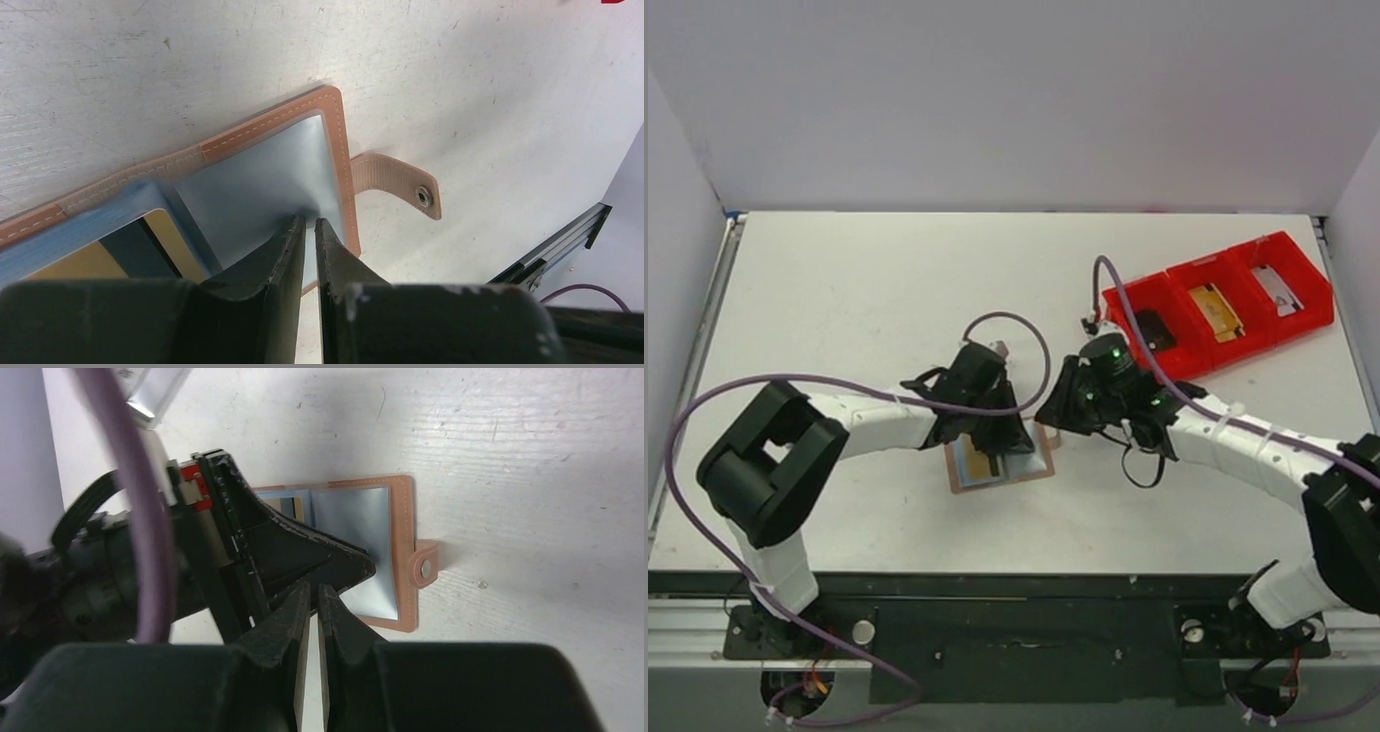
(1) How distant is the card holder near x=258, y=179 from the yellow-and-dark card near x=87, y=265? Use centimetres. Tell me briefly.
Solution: About 6.2 cm apart.
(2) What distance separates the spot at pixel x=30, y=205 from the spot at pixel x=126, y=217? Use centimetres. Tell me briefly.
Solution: Roughly 2.6 cm.
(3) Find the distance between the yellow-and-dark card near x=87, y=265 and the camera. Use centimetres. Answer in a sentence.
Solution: I'd estimate 9.8 cm.
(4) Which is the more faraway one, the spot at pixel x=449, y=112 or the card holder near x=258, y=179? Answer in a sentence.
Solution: The farther one is the spot at pixel x=449, y=112.
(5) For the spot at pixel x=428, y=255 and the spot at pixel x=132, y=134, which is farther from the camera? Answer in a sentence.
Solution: The spot at pixel x=428, y=255 lies farther out.
